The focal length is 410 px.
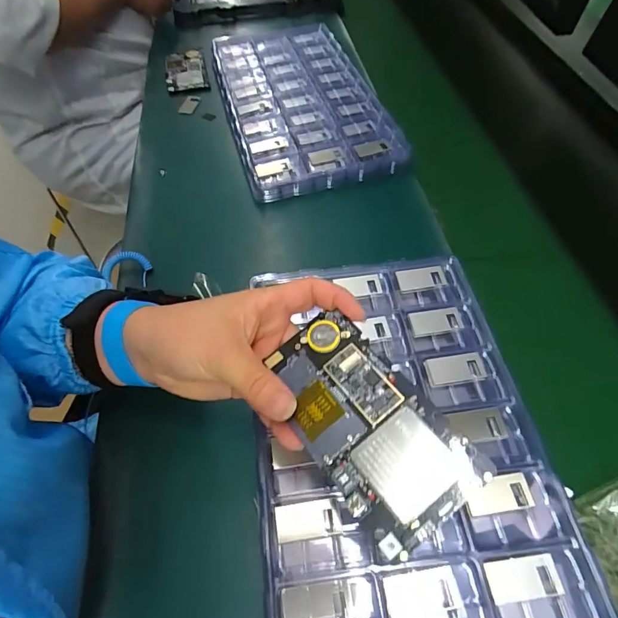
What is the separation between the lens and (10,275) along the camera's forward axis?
1.005ft

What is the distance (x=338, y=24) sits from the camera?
2.293ft

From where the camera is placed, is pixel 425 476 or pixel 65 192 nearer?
pixel 425 476

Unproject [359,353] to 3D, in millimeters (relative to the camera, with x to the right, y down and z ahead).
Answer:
(29, 26, 242)

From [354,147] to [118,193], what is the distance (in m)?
0.546

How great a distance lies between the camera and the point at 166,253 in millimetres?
544

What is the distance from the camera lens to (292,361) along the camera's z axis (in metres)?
0.248

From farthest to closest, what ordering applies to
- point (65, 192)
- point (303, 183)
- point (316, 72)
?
point (65, 192), point (316, 72), point (303, 183)

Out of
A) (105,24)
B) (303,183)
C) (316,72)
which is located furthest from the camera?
(105,24)

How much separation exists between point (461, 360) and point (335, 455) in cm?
17.3

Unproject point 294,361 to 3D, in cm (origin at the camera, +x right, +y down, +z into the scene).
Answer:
(-0.9, 3.1, 24.8)

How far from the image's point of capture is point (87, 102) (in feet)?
2.303

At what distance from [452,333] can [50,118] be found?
0.759 metres

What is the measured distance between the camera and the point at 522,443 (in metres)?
0.314

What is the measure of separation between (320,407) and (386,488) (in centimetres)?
5.3

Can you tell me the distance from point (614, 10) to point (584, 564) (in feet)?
2.330

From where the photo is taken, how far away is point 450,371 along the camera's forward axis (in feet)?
1.126

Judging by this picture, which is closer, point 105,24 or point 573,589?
point 573,589

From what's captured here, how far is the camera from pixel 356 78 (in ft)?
2.006

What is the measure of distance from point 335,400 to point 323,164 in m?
0.364

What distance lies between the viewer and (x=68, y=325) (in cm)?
26.5

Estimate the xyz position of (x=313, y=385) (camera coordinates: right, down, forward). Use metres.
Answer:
(0.002, 0.043, 0.237)

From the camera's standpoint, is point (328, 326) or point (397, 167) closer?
point (328, 326)
